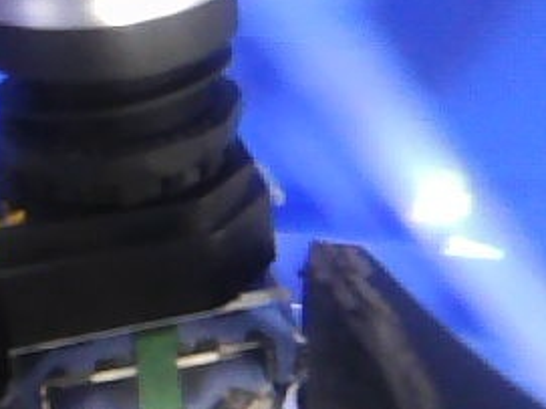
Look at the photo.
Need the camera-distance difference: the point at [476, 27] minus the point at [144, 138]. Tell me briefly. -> About 11.4 inches further away.
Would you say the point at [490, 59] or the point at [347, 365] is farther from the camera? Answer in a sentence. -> The point at [490, 59], it's more distant.
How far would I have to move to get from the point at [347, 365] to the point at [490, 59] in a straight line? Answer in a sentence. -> They're about 11.5 inches apart.
